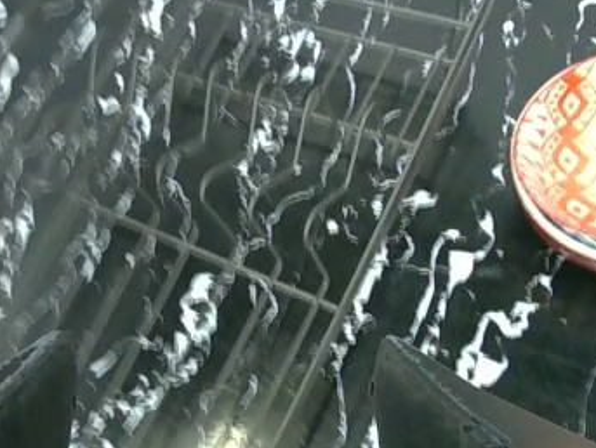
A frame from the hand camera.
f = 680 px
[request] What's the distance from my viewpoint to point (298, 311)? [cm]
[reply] 41.2 cm
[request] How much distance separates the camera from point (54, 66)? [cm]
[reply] 53.6 cm
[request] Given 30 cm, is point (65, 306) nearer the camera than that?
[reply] no
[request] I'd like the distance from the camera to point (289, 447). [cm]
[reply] 38.1 cm
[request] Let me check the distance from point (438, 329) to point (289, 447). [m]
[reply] 0.108 m
